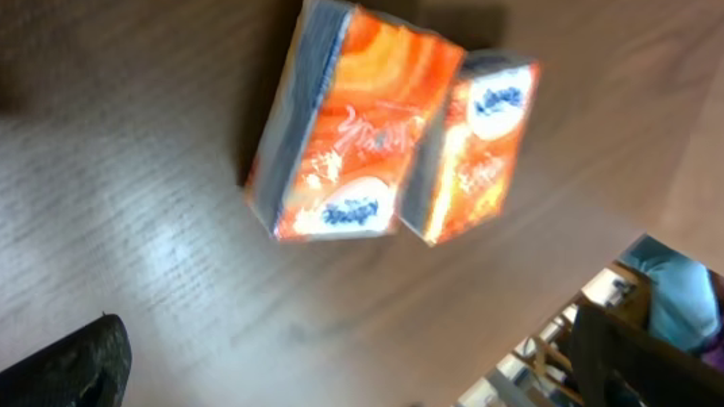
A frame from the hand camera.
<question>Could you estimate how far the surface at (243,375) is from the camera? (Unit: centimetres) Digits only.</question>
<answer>20.8</answer>
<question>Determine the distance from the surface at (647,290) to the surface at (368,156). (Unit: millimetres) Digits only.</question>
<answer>1221</answer>
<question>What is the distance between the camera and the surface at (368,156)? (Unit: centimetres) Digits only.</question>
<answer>14.3</answer>
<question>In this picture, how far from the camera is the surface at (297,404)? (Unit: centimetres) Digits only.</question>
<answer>24.9</answer>
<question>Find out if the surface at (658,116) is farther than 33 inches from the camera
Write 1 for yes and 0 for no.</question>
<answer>0</answer>
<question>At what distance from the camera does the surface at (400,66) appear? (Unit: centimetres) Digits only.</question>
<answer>13.2</answer>
